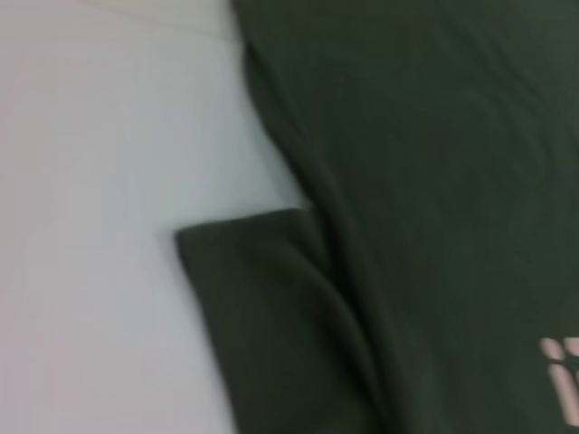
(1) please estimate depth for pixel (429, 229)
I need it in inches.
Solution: About 13.4 inches.
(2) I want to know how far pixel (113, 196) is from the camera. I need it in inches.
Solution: Close to 10.0 inches.
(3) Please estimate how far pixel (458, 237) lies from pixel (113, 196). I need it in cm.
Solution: 21.0 centimeters
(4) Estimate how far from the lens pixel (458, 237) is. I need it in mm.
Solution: I'd say 347 millimeters.
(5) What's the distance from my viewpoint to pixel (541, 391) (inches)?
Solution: Depth: 12.1 inches.
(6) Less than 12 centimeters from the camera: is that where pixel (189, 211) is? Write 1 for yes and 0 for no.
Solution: 0
